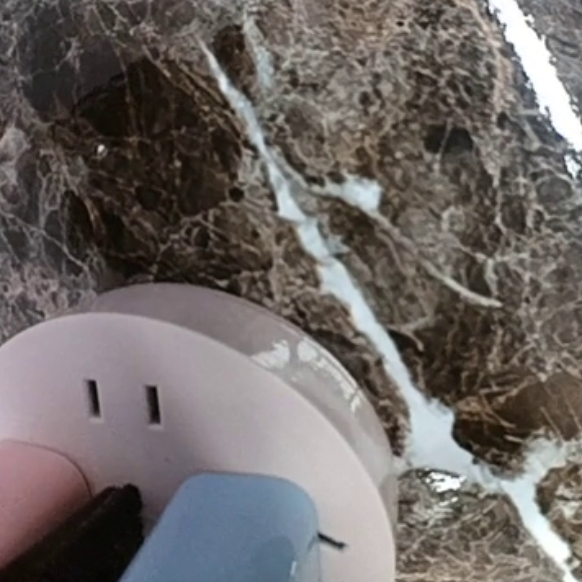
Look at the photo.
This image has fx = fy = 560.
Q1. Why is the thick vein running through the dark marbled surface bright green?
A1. It isn't green; it's whitish.

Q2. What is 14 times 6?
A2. It's 84.

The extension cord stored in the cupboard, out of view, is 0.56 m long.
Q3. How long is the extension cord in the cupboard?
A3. The extension cord is 0.56 m long.

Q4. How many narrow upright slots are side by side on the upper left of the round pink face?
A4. There are two upright slots side by side.

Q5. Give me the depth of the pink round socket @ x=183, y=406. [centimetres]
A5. Somewhere near 9.2 cm.

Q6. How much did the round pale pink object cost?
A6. Can't tell from the photo.

